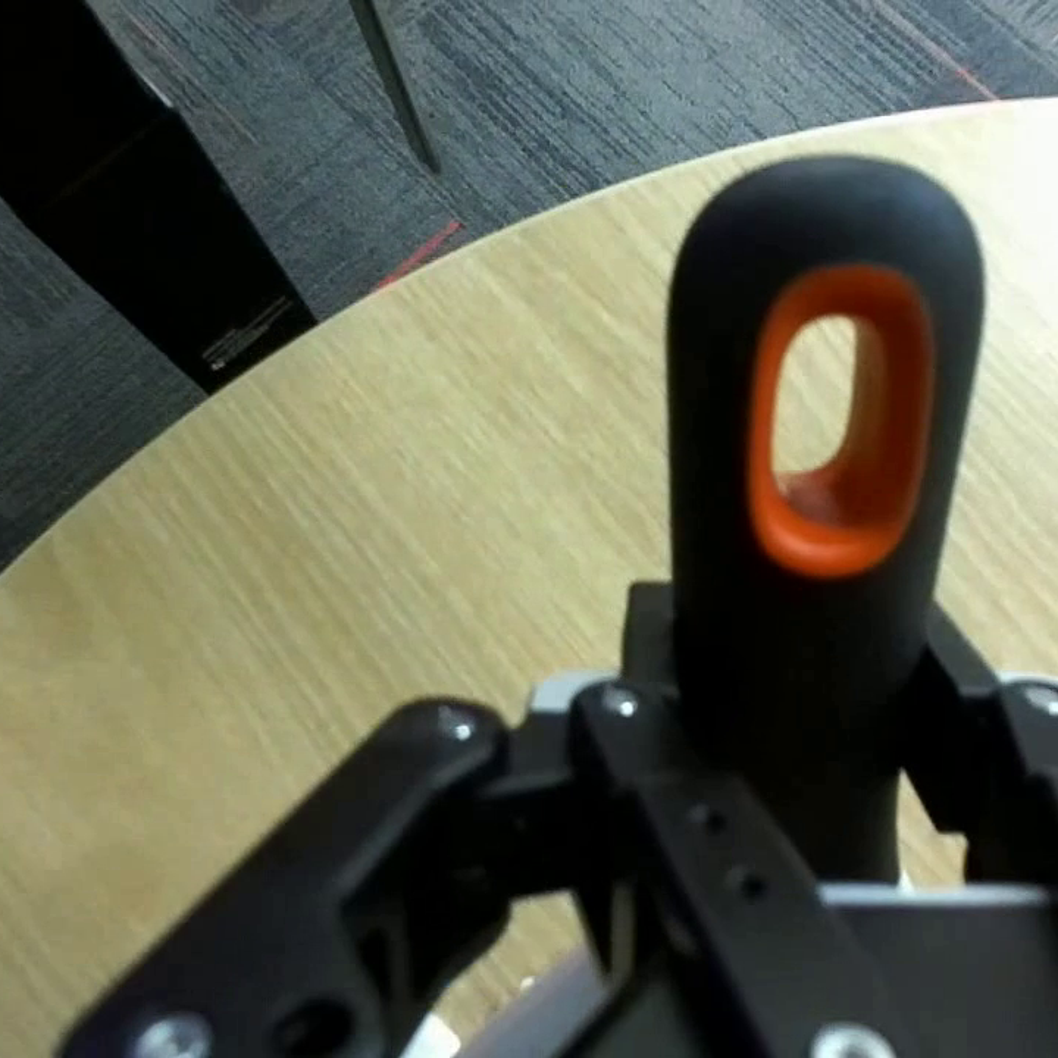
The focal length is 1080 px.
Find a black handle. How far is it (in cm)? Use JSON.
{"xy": [832, 237], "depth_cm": 10.0}
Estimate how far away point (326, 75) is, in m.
1.26
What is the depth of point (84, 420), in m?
1.17
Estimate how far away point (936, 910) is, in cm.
9.4
